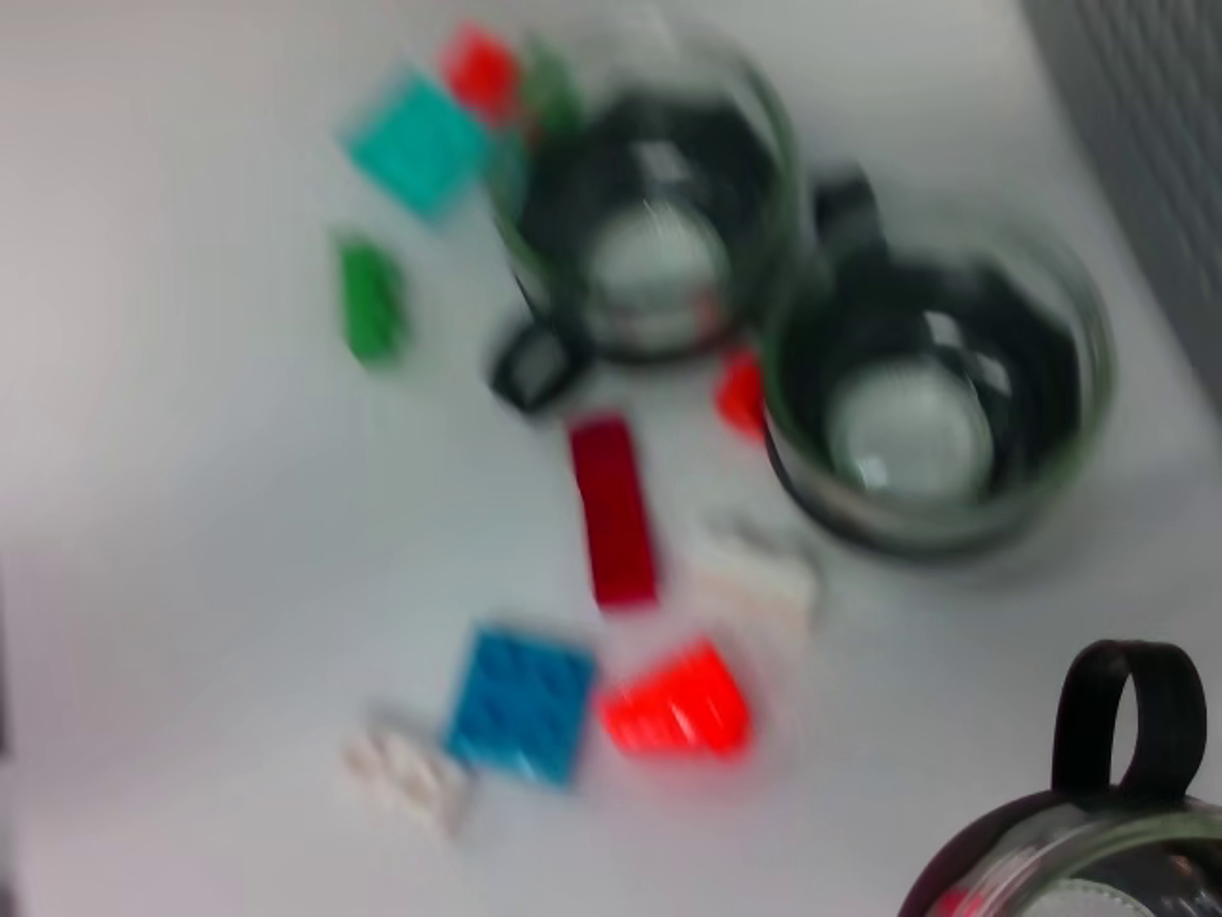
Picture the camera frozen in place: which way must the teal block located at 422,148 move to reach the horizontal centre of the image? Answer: right
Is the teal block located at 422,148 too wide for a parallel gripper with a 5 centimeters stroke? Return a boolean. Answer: false
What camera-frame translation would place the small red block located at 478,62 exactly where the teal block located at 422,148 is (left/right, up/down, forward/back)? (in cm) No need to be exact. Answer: 1 centimeter to the left, 3 centimeters down and 1 centimeter back
